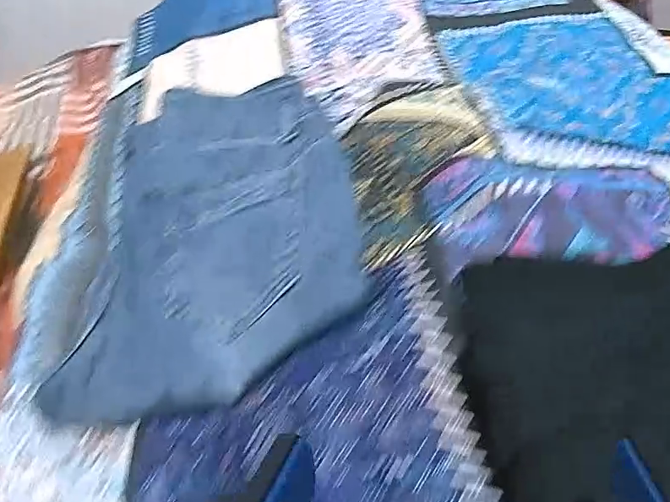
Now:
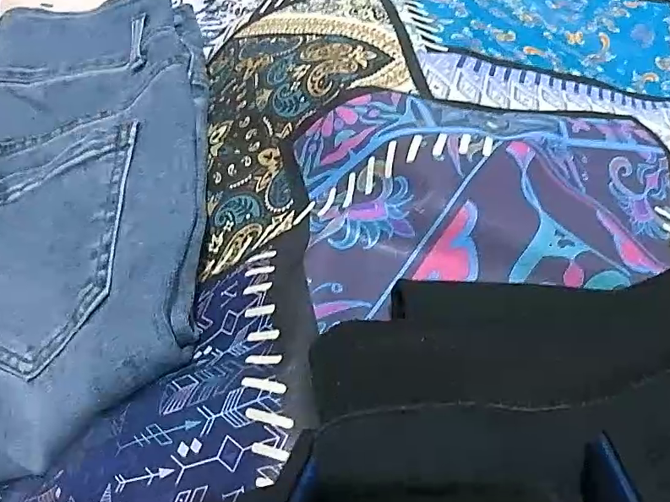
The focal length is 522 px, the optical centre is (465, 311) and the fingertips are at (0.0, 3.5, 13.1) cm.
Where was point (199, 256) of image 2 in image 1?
[362, 258]
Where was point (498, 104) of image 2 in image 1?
[551, 163]
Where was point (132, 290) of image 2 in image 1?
[317, 278]
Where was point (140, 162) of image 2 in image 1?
[311, 201]
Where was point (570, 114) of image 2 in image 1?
[601, 168]
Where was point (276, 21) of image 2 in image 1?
[392, 110]
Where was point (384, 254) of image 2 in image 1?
[486, 248]
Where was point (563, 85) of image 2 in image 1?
[597, 148]
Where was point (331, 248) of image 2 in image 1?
[455, 245]
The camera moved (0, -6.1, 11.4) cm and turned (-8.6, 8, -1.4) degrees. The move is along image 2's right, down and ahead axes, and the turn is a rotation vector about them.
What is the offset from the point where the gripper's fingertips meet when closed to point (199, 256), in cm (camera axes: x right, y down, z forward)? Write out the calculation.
In image 1: (362, 258)
Lens distortion: large, but it mostly cancels out here
Without the rotation = (362, 258) rotated by (8.6, -8, 1.4) degrees = (282, 170)
Shift in y = 170 - 256 = -86 px
Pixels from centre = 170 - 311 = -141 px
Depth = (focal length × move down - pixels from centre × move ahead) / shift = (522 × (-6.1) - (-141) × 11.4) / (-86) = (-3184.2 - (-1607.4)) / (-86) = -1576.8 / (-86) = 18.3 cm
Right of the camera ≈ -10.3 cm
Down from the camera ≈ -2.1 cm
Offset = (right, down, depth) - fingertips = (-10.3, -2.1, 18.3) - (0.0, 3.5, 13.1) = (-10.3, -5.6, 5.2) cm
Between the fingers? no
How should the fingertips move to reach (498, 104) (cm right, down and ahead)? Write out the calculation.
In image 1: (551, 163)
Lens distortion: too large to triangulate
Depth ≈ 24.3 cm
Right of the camera ≈ 1.7 cm
Down from the camera ≈ -10.2 cm
Offset = (right, down, depth) - fingertips = (1.7, -10.2, 24.3) - (0.0, 3.5, 13.1) = (1.7, -13.7, 11.2) cm
Between the fingers? no
